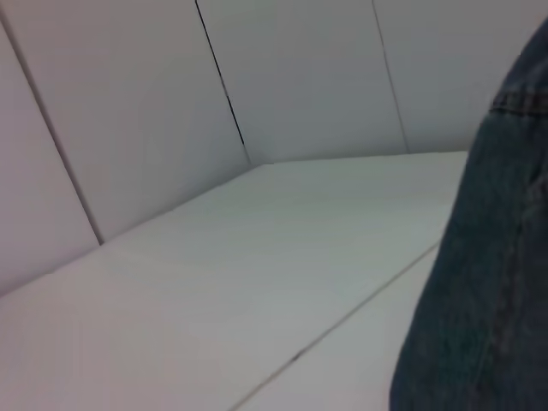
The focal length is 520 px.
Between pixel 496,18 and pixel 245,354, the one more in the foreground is pixel 245,354.
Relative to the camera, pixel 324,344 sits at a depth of 0.40 metres.
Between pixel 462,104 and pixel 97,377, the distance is 0.59 metres.
